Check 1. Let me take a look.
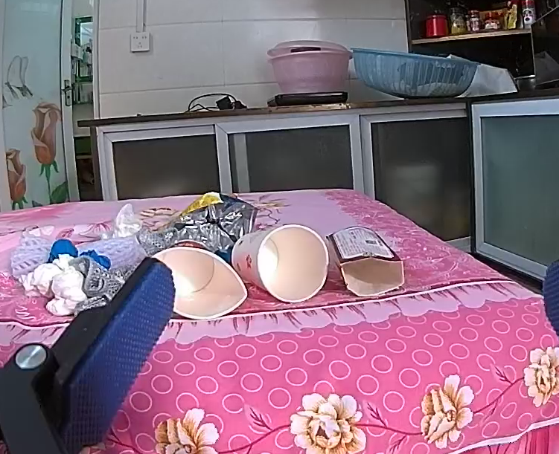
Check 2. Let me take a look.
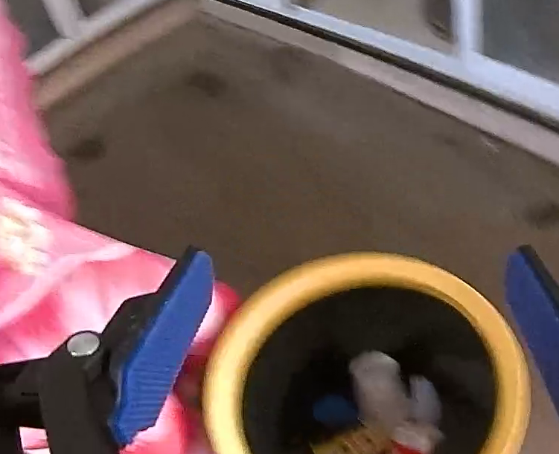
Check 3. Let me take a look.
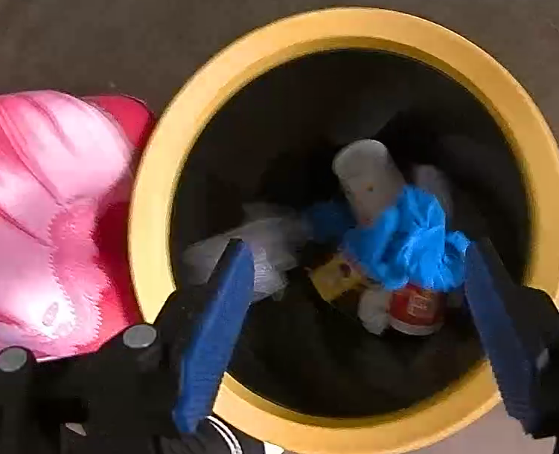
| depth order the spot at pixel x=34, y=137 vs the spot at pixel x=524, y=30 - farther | the spot at pixel x=524, y=30 |
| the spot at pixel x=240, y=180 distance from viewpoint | 0.38m |
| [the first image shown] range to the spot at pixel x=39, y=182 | 2.32m |
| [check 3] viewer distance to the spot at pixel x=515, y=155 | 0.23m |
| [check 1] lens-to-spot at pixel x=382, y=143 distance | 1.61m |
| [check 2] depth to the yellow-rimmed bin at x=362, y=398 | 0.54m |
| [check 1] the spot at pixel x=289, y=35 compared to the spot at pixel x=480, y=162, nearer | the spot at pixel x=480, y=162 |
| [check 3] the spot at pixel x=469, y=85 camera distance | 0.24m |
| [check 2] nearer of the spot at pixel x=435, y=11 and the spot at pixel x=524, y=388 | the spot at pixel x=524, y=388 |
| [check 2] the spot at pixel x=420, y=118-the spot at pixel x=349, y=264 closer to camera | the spot at pixel x=349, y=264 |
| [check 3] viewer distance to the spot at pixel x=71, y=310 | 0.30m |
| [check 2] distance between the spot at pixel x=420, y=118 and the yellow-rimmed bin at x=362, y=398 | 0.62m |
